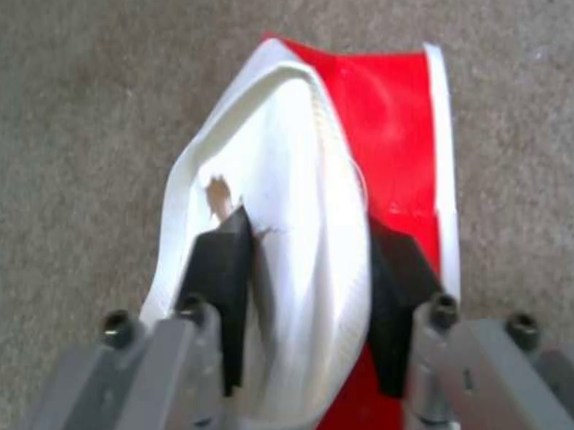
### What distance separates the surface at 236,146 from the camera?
13.5 cm

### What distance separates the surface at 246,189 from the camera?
12.9 cm

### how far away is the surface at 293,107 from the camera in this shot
12.5 cm

